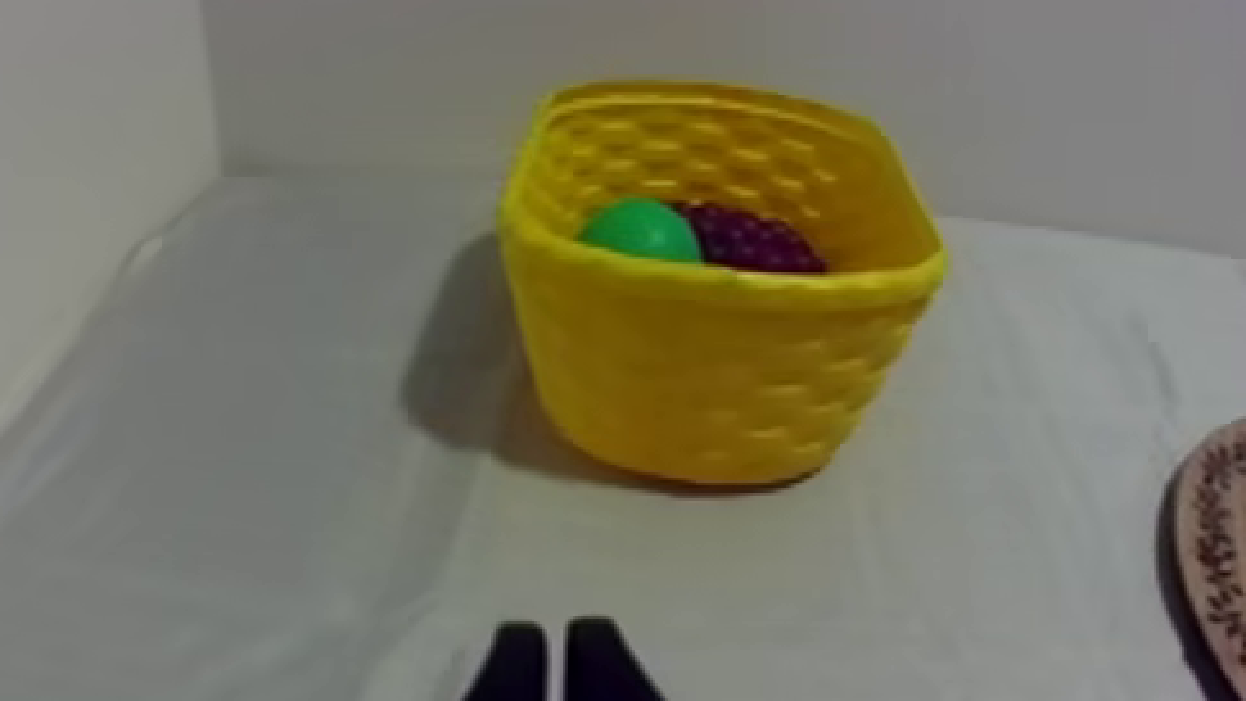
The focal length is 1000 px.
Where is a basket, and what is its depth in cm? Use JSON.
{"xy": [720, 355], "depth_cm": 38.0}
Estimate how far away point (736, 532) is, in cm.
41.2
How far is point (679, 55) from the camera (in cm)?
65.1
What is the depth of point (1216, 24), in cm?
55.2
